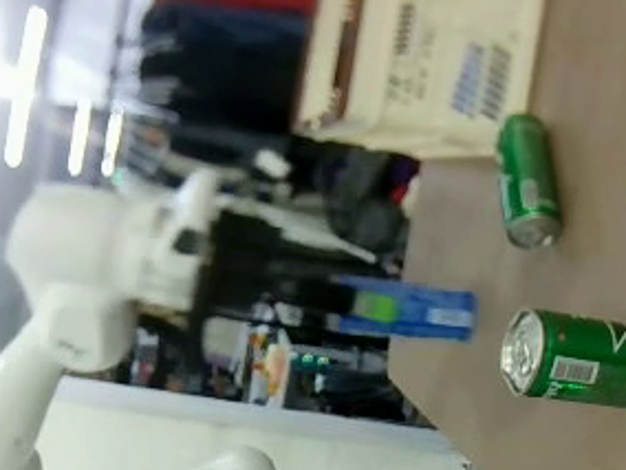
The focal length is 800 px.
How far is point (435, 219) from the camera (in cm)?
109.5
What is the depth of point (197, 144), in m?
2.065
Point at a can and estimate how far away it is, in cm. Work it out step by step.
Position in the image: (556, 356)
Opposite edges: (603, 405), (613, 322)
Size in the image = √((613 - 603)² + (405 - 322)²) = 84 px
True size ≈ 4.9 cm
Depth = focal length × true size / size in the image = 800 × 4.9 / 84 = 46.7 cm
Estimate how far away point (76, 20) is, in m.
3.758
